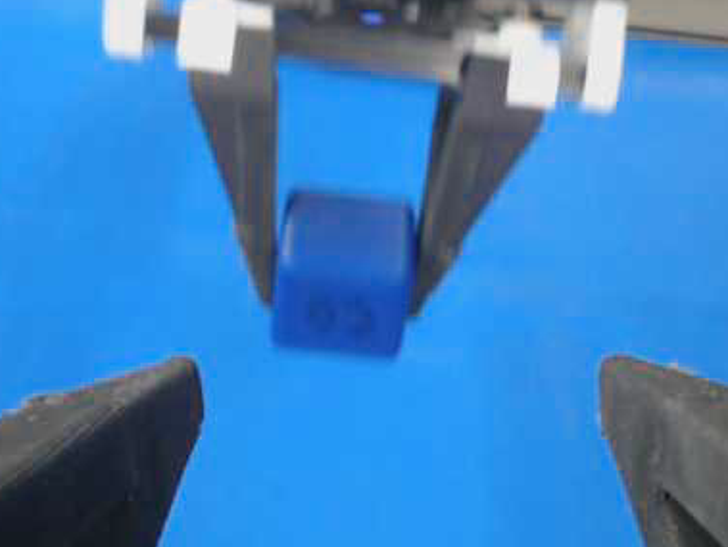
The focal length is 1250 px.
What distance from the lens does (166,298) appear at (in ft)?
1.841

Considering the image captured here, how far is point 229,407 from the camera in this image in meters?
0.513

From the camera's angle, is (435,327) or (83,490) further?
(435,327)

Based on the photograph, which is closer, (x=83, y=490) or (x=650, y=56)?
(x=83, y=490)

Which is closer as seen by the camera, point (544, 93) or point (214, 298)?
point (544, 93)

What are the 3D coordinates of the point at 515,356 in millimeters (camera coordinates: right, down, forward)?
(68, 37, 558)

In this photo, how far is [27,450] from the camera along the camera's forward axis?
0.369 ft

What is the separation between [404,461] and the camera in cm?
50.2

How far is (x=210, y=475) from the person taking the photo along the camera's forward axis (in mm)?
485

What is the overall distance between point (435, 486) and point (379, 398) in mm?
52

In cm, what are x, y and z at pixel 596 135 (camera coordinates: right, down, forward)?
(13.0, -7.8, 69.9)

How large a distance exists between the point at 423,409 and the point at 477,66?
10.12 inches

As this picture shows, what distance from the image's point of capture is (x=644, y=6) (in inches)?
32.49

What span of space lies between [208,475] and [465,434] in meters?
0.108

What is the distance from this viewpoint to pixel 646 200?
65.9 centimetres

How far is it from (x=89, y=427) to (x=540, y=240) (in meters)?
0.516

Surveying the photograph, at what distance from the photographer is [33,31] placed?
716 millimetres
